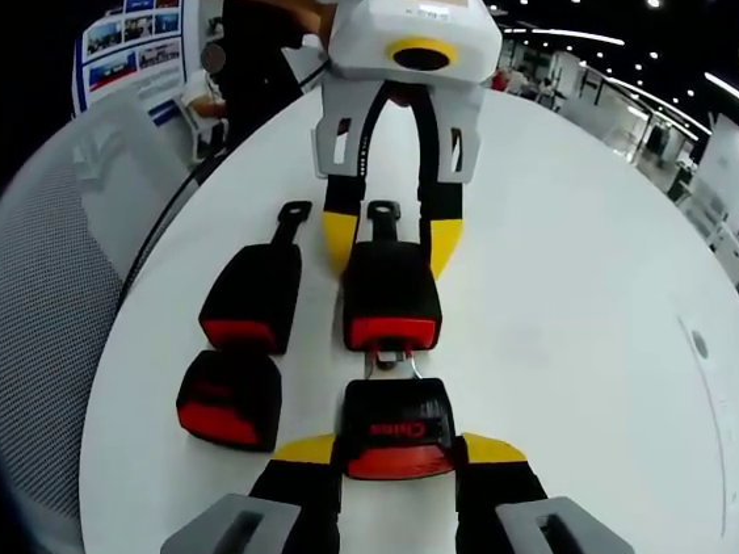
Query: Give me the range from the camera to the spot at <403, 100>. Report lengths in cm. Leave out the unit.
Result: 16.0
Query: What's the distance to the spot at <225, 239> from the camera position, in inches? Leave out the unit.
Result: 9.0
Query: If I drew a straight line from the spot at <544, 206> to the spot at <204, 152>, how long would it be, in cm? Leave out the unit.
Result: 206.6
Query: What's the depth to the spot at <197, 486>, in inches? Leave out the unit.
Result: 3.8
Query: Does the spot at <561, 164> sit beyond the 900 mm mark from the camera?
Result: no
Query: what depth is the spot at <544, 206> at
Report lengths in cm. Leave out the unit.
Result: 28.6
